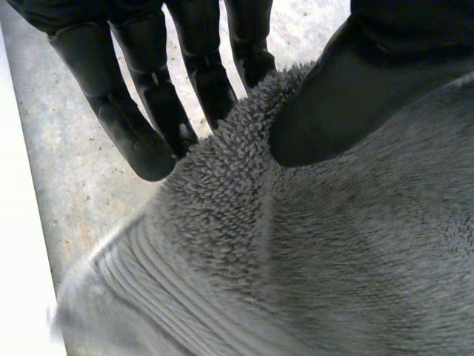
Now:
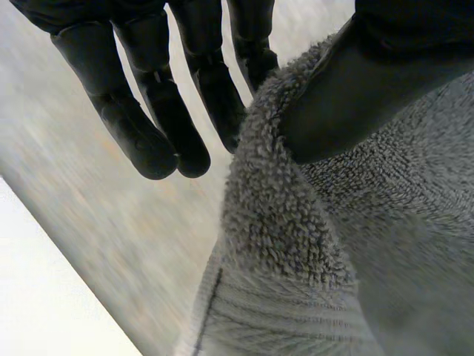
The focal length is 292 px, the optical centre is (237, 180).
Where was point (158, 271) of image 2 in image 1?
out of view
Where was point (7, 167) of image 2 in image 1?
[47, 210]
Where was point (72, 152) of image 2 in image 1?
[115, 208]
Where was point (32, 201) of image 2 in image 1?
[56, 252]
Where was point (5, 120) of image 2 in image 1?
[65, 163]
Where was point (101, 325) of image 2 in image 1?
out of view
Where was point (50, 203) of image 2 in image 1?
[72, 259]
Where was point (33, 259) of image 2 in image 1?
[26, 323]
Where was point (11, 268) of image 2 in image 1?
out of view
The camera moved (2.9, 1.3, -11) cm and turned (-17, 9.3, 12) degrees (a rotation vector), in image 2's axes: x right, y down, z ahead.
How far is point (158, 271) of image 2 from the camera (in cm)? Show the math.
In image 1: out of view, so can't triangulate
Depth by eye ~ 65.3 cm
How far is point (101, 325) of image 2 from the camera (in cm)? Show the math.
In image 1: out of view, so can't triangulate
Depth by eye ~ 61.5 cm
